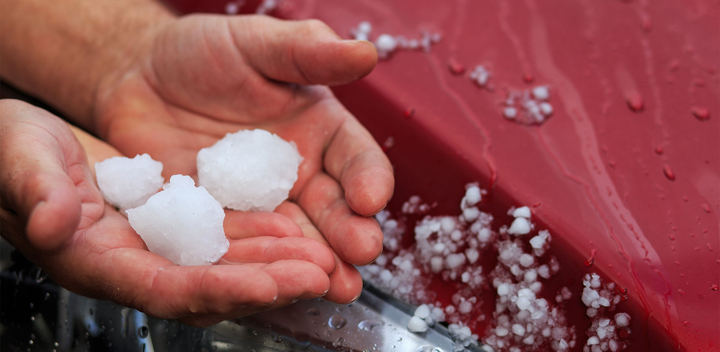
Query: Is the white ice chunk at (249, 170) small enough across to fit a 7.5 centimeters opening? Reply YES or NO.
Result: YES.
